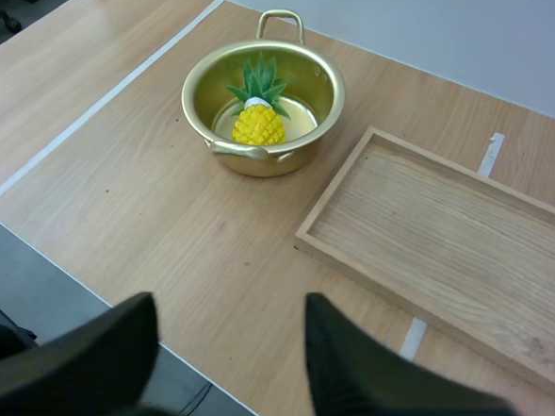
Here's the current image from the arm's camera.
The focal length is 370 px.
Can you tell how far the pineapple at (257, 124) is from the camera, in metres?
~0.36 metres

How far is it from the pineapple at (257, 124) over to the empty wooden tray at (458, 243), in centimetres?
~22 centimetres

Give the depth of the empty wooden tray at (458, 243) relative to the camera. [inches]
~14 inches

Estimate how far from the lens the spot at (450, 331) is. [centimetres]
~30 centimetres

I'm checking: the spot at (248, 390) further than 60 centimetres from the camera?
no

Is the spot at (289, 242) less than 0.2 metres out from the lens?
no

